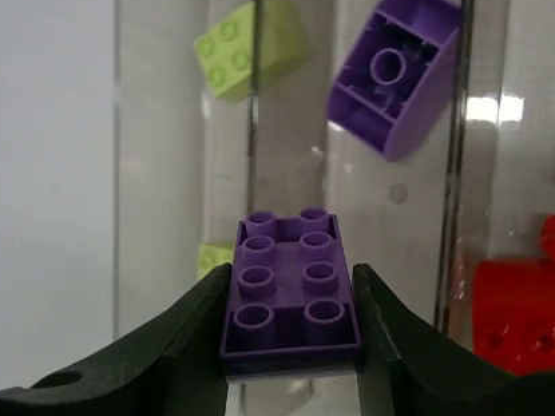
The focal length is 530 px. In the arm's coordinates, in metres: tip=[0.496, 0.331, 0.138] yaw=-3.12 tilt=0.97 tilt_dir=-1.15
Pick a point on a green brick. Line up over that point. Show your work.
Green brick: pixel (209, 252)
Spot straight below the gripper: (295, 276)
Gap right in the image ≈ -0.103 m
Gap up in the image ≈ -0.003 m
Image right, in the arm's axes = (cos(yaw), sin(yaw)) = (cos(-3.12), sin(-3.12)) = (-1.000, -0.022)
Image up, in the arm's axes = (-sin(yaw), cos(yaw)) = (0.022, -1.000)
Move = gap right * image right + gap up * image up = -0.103 * (-1.000, -0.022) + (-0.003) * (0.022, -1.000) = (0.103, 0.005) m
Goal = tip + move = (0.496, 0.331) + (0.103, 0.005) = (0.599, 0.336) m
Distance to move = sqrt(0.103^2 + 0.005^2) = 0.103 m
Lined up to begin with (within 0.02 m)? 0.103 >= 0.02, so no
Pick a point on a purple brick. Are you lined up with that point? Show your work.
Purple brick: pixel (292, 321)
Spot straight below the gripper: (295, 276)
Gap right in the image ≈ 0.013 m
Gap up in the image ≈ -0.007 m
Image right, in the arm's axes = (cos(yaw), sin(yaw)) = (cos(-3.12), sin(-3.12)) = (-1.000, -0.022)
Image up, in the arm's axes = (-sin(yaw), cos(yaw)) = (0.022, -1.000)
Move = gap right * image right + gap up * image up = 0.013 * (-1.000, -0.022) + (-0.007) * (0.022, -1.000) = (-0.013, 0.007) m
Goal = tip + move = (0.496, 0.331) + (-0.013, 0.007) = (0.483, 0.338) m
Distance to move = sqrt((-0.013)^2 + 0.007^2) = 0.015 m
Lined up (within 0.02 m)? 0.015 < 0.02, so yes
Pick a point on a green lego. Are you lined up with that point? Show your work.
Green lego: pixel (224, 50)
Spot straight below the gripper: (295, 276)
Gap right in the image ≈ -0.086 m
Gap up in the image ≈ 0.096 m
Image right, in the arm's axes = (cos(yaw), sin(yaw)) = (cos(-3.12), sin(-3.12)) = (-1.000, -0.022)
Image up, in the arm's axes = (-sin(yaw), cos(yaw)) = (0.022, -1.000)
Move = gap right * image right + gap up * image up = -0.086 * (-1.000, -0.022) + 0.096 * (0.022, -1.000) = (0.088, -0.094) m
Goal = tip + move = (0.496, 0.331) + (0.088, -0.094) = (0.584, 0.237) m
Distance to move = sqrt(0.088^2 + (-0.094)^2) = 0.129 m
Lined up (within 0.02 m)? 0.129 >= 0.02, so no
